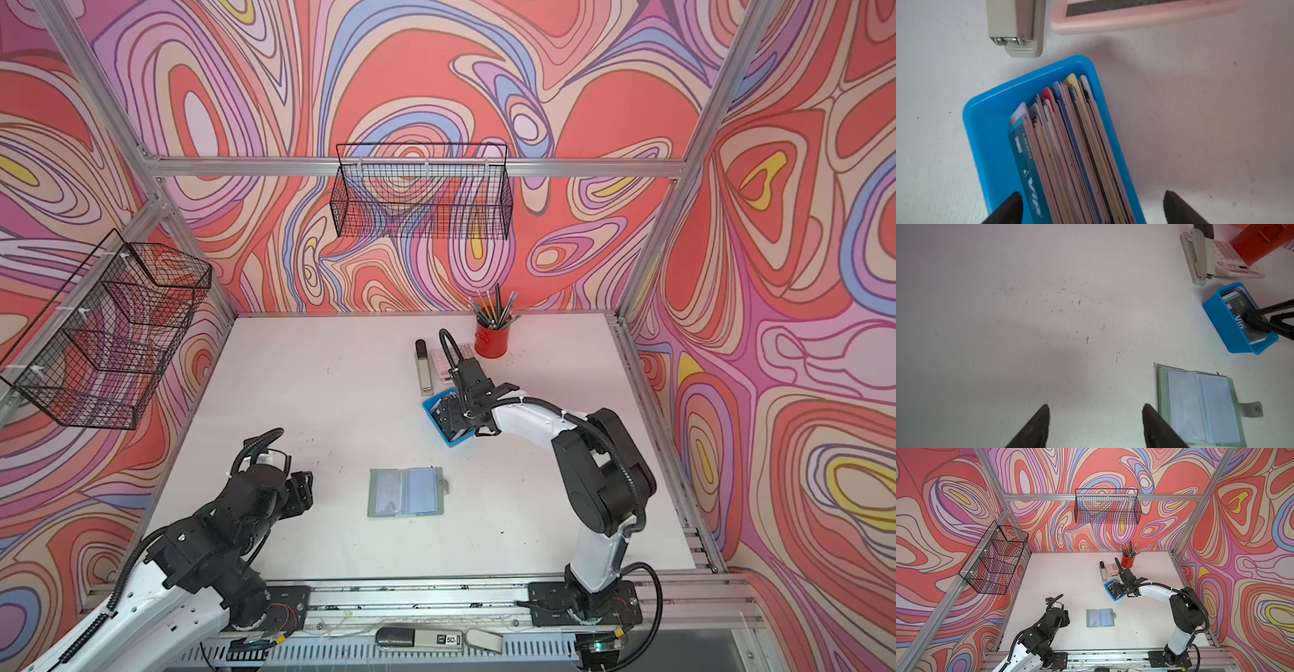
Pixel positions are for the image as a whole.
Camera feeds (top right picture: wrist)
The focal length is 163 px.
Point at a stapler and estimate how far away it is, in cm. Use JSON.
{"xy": [1016, 8], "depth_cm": 11.7}
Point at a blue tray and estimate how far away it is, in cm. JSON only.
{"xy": [986, 139], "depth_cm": 11.4}
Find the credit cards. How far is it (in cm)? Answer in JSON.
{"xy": [1069, 165], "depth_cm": 9.7}
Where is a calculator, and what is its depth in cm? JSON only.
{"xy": [1144, 10], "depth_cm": 9.7}
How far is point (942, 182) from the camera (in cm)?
15.5
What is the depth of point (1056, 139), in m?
0.100
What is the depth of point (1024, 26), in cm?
12.8
